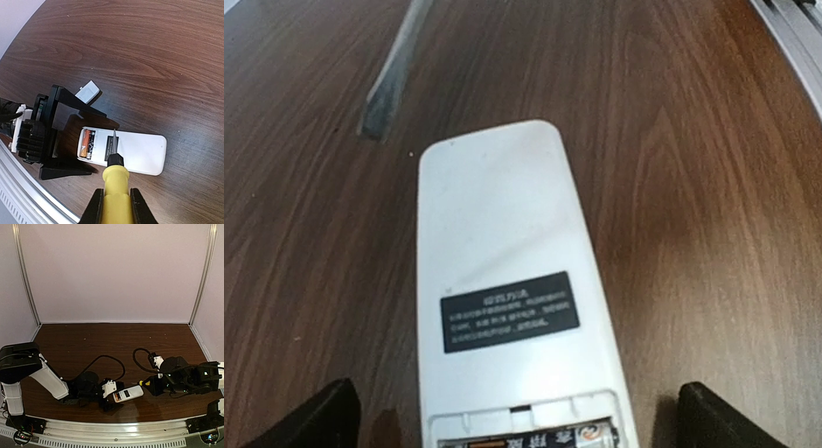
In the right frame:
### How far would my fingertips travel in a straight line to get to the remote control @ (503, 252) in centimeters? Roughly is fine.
4

